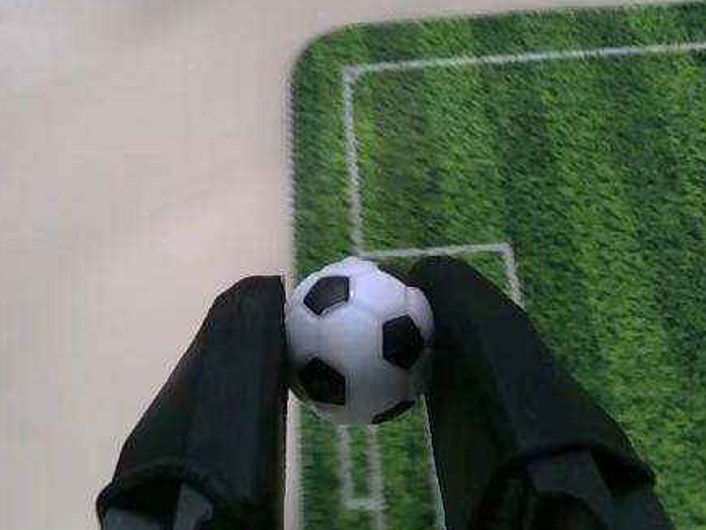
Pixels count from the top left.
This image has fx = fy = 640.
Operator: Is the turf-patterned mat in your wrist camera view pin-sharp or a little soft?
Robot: It looks a little soft, with slightly blurred detail.
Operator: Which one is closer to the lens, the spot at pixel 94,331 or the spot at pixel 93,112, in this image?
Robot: the spot at pixel 94,331
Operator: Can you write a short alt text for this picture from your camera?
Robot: A robot gripper holds a small black-and-white soccer ball over a green mat marked like a football pitch.
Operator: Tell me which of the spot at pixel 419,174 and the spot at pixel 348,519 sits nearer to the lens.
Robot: the spot at pixel 348,519
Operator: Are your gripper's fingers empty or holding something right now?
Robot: Holding something
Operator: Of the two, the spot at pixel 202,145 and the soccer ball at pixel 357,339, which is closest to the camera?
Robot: the soccer ball at pixel 357,339
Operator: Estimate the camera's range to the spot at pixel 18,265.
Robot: roughly 13.7 centimetres
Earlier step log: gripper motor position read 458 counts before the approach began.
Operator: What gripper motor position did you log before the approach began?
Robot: 458 counts
